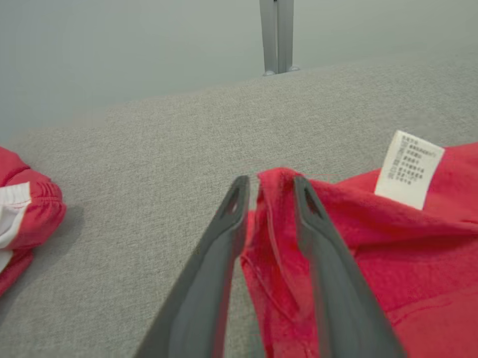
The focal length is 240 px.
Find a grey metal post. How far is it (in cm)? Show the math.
Location: (277, 35)
Opposite edges: (262, 37), (293, 37)
Span in the image = 293 − 262 = 31 px
True span ≈ 7.5 cm
Depth = focal length × true span ÷ span in the image = 240 × 7.5 ÷ 31 = 58.1 cm
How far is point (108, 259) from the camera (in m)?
0.153
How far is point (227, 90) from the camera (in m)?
0.311
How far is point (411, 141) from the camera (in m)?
0.113
